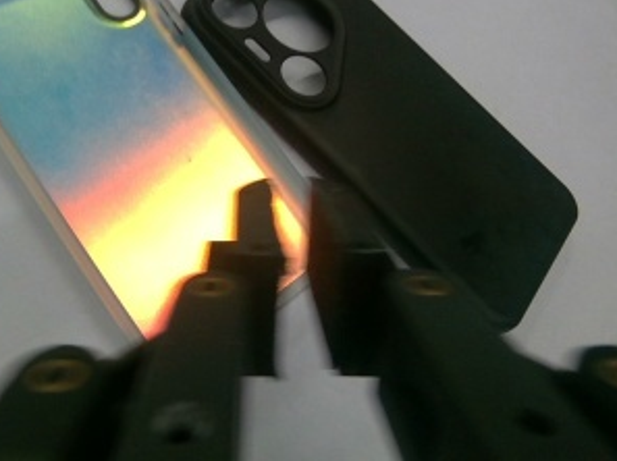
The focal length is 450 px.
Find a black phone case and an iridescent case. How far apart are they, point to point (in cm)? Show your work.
Black phone case: pixel (393, 133), depth ≈ 16.6 cm
Iridescent case: pixel (133, 142), depth ≈ 13.6 cm
Offset across the image ≈ 8.9 cm
Depth offset = 16.6 − 13.6 = 3.0 cm
Distance = √(offset across the image² + depth offset²) = √(8.9² + 3.0²) = 9.4 cm
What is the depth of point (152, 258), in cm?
12.3
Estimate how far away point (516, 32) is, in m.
0.22
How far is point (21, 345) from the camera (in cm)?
11.9
